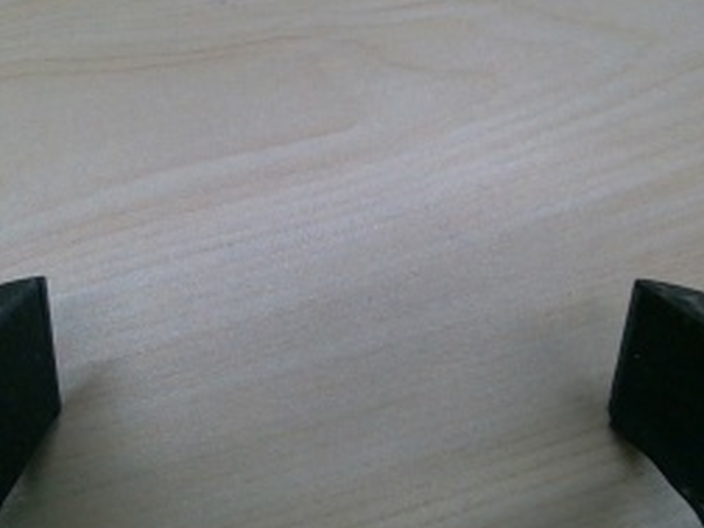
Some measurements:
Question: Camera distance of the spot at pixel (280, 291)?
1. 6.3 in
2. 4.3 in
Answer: 2.

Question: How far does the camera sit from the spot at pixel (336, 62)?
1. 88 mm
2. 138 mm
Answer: 2.

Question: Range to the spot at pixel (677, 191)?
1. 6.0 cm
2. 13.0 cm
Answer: 2.

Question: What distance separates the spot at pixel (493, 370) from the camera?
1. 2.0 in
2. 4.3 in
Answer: 2.

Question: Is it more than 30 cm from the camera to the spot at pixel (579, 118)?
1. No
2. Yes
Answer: 1.

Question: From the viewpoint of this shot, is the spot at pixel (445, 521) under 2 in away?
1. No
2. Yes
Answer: 1.

